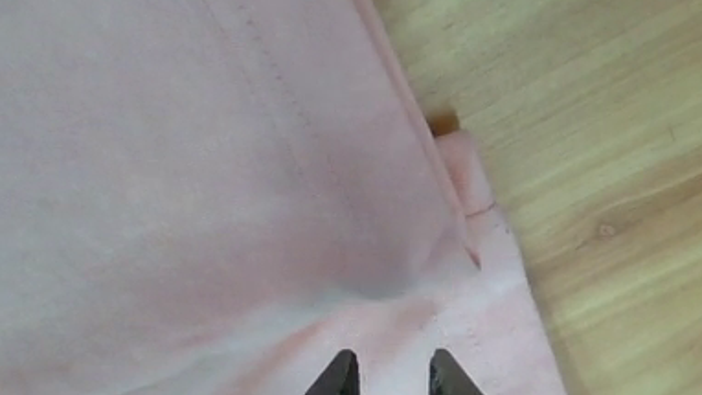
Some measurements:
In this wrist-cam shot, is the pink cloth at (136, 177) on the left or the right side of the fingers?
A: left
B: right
A
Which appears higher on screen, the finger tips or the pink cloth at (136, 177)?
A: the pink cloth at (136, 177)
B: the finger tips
A
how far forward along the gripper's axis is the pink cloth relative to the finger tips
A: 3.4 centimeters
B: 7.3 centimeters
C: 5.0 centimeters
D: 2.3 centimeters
A
